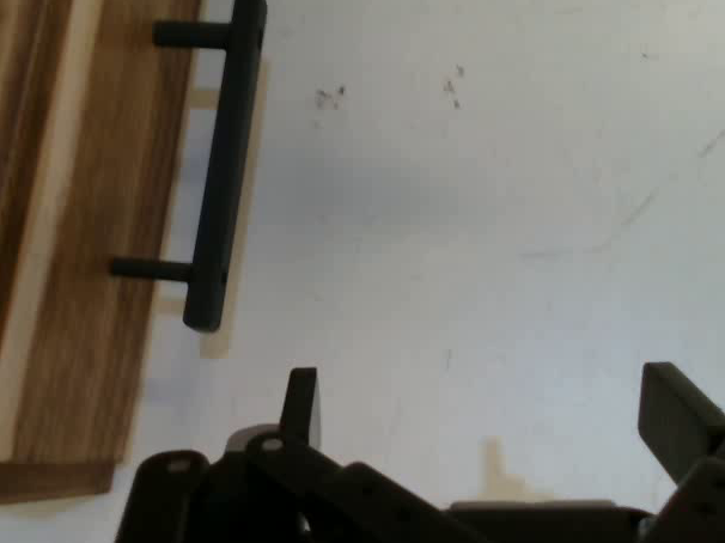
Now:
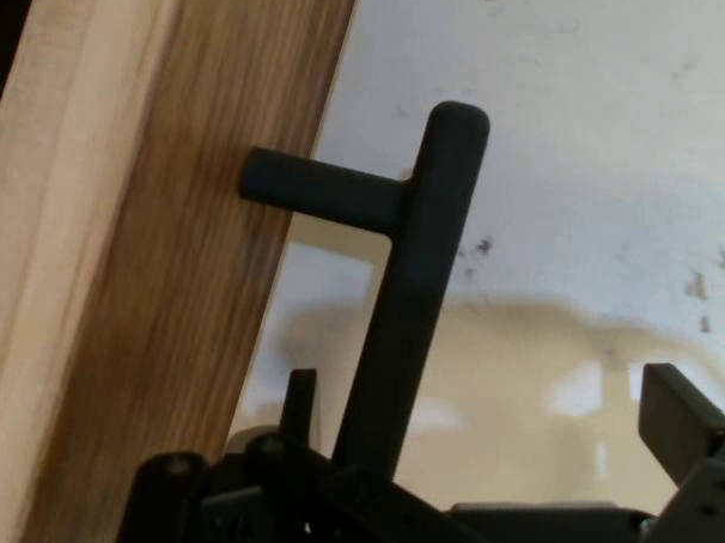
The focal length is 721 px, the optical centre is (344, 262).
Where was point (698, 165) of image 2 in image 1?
[440, 30]
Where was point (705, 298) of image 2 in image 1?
[455, 92]
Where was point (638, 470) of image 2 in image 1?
[436, 181]
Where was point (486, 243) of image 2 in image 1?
[342, 88]
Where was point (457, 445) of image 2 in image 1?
[343, 191]
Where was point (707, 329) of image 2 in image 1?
[458, 106]
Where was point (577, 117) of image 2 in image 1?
[378, 18]
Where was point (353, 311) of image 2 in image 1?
[277, 137]
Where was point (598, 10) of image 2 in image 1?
out of view
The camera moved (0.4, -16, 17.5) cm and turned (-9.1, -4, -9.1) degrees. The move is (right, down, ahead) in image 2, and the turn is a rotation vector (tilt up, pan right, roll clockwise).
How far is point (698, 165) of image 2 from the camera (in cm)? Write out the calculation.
Match in image 1: (440, 30)
Lens distortion: small
Corrected for the turn = (440, 30) rotated by (9.1, 4, 9.1) degrees = (548, -84)
Disparity in y = -84 - 165 = -249 px
Pixels from centre = -84 - 262 = -346 px
Depth = (focal length * move down - pixels from centre * move ahead) / disparity = (721 * (-16) - (-346) * 17.5) / (-249) = (-11536 - (-6055)) / (-249) = -5481 / (-249) = 22.0 cm
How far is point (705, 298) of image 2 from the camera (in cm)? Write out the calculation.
Match in image 1: (455, 92)
Lens distortion: small
Corrected for the turn = (455, 92) rotated by (9.1, 4, 9.1) degrees = (551, -12)
Disparity in y = -12 - 298 = -310 px
Pixels from centre = -12 - 262 = -274 px
Depth = (focal length * move down - pixels from centre * move ahead) / disparity = (721 * (-16) - (-274) * 17.5) / (-310) = (-11536 - (-4795)) / (-310) = -6741 / (-310) = 21.7 cm
